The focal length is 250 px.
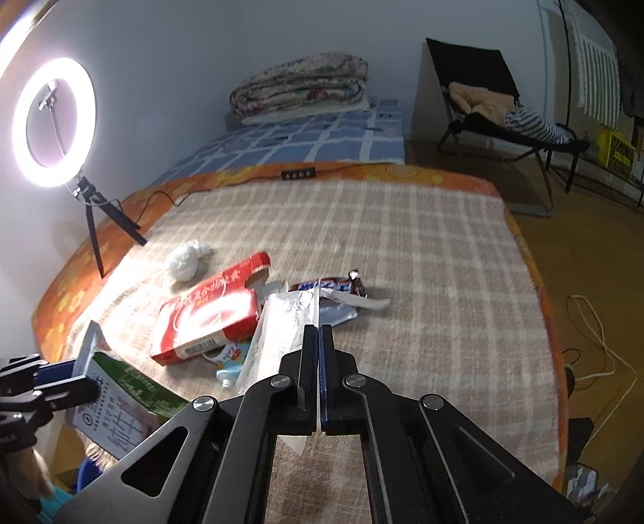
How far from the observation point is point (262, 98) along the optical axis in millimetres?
1041

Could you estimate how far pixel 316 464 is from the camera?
5.58 inches

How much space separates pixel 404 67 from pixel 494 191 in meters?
1.34

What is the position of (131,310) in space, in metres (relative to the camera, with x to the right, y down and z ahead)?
(-0.266, 0.061, 0.278)

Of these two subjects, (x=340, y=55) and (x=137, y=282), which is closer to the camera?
(x=137, y=282)

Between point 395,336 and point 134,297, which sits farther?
point 134,297

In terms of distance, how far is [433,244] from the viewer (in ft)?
0.94

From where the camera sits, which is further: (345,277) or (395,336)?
(345,277)

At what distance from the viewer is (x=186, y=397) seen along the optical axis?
0.617 feet

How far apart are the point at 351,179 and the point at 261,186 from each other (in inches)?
6.49

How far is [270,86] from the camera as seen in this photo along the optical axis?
0.99 meters

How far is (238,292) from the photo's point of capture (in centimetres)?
21.5

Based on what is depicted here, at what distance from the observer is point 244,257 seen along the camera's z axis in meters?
0.32

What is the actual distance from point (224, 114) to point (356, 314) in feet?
4.77

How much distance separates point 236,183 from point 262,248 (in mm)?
275

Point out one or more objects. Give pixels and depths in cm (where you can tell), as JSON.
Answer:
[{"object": "candy bar wrapper", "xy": [330, 285], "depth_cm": 23.6}, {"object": "clear plastic bag", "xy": [282, 335]}, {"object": "small tube", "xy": [230, 363], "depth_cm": 20.2}, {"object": "red box", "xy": [209, 319], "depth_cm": 20.6}]

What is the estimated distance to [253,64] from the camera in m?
1.21

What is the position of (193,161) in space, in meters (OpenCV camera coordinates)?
(-0.516, -0.447, 0.876)
